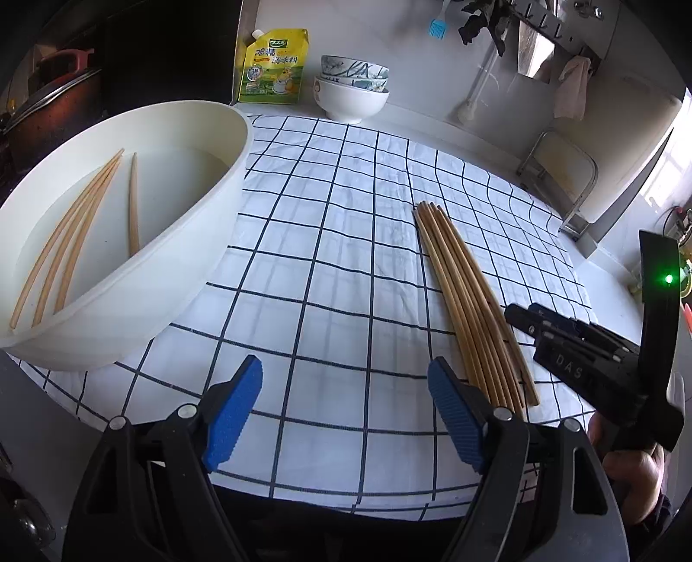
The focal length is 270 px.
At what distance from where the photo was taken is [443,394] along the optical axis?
95mm

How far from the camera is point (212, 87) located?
35.2 cm

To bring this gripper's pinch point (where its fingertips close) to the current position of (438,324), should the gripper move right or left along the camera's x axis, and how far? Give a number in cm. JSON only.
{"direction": "right", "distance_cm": 7.3}

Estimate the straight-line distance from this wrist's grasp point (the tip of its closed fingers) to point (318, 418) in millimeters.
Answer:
41

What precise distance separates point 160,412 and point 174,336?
0.050 metres

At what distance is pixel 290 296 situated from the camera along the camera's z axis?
180mm

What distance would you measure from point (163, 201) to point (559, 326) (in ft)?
1.058

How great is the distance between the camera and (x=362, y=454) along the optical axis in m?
0.128

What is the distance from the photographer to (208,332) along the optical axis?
15.0cm

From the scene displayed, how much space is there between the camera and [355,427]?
0.137 meters

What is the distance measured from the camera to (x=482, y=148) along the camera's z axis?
489 millimetres

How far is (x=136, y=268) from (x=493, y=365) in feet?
0.744

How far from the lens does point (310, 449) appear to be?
12.4 centimetres

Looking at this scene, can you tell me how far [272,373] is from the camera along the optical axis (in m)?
0.146

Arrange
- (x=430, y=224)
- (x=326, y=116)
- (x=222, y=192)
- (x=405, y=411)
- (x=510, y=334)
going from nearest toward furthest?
(x=222, y=192)
(x=405, y=411)
(x=510, y=334)
(x=430, y=224)
(x=326, y=116)

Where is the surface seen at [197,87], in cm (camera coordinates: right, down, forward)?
(-29.3, -39.9, 34.5)

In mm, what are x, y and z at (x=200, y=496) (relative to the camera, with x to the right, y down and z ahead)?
(-33, 46, 39)

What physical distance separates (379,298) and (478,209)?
0.778ft

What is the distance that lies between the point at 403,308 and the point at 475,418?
5.11 inches

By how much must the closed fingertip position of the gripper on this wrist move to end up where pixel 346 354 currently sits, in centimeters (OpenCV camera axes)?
(0.1, 0.6, 3.4)

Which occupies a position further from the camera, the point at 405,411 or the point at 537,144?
the point at 537,144

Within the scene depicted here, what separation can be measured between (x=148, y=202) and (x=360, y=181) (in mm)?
226

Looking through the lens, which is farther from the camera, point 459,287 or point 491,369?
point 459,287

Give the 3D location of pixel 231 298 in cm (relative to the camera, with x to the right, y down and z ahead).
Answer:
(-7.8, 0.6, 16.9)

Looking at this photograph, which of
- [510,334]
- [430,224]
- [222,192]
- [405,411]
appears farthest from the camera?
[430,224]

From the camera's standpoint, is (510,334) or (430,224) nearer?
(510,334)

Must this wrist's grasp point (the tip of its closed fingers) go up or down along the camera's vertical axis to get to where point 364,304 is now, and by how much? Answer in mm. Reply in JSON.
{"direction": "up", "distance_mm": 24}
